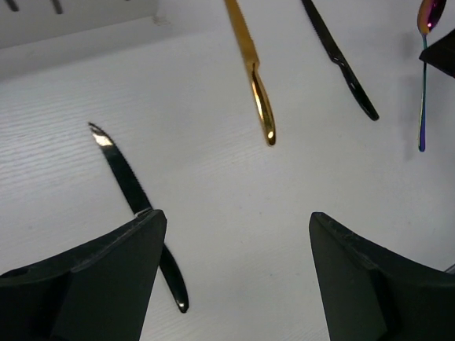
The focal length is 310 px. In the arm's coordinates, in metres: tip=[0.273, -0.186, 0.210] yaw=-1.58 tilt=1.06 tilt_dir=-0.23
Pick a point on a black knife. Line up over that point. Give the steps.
Black knife: pixel (332, 49)
Where the gripper would land: (175, 220)
Gap right in the image ≈ 0.195 m
Gap up in the image ≈ 0.230 m
Image right, in the arm's axes = (cos(yaw), sin(yaw)) = (cos(-1.58), sin(-1.58)) = (-0.009, -1.000)
Image up, in the arm's axes = (-sin(yaw), cos(yaw)) = (1.000, -0.009)
Move = gap right × image right + gap up × image up = 0.195 × (-0.009, -1.000) + 0.230 × (1.000, -0.009) = (0.228, -0.197) m
Goal = tip + move = (0.273, -0.186) + (0.228, -0.197) = (0.501, -0.383) m
Distance to move = √(0.228² + (-0.197)²) = 0.301 m
Lined up before the move (within 0.02 m)? 0.301 ≥ 0.02, so no
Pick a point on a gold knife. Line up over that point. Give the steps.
Gold knife: pixel (245, 42)
Where the gripper would land: (175, 220)
Gap right in the image ≈ 0.072 m
Gap up in the image ≈ 0.214 m
Image right, in the arm's axes = (cos(yaw), sin(yaw)) = (cos(-1.58), sin(-1.58)) = (-0.009, -1.000)
Image up, in the arm's axes = (-sin(yaw), cos(yaw)) = (1.000, -0.009)
Move = gap right × image right + gap up × image up = 0.072 × (-0.009, -1.000) + 0.214 × (1.000, -0.009) = (0.213, -0.074) m
Goal = tip + move = (0.273, -0.186) + (0.213, -0.074) = (0.486, -0.260) m
Distance to move = √(0.213² + (-0.074)²) = 0.225 m
Lined up before the move (within 0.02 m)? 0.225 ≥ 0.02, so no
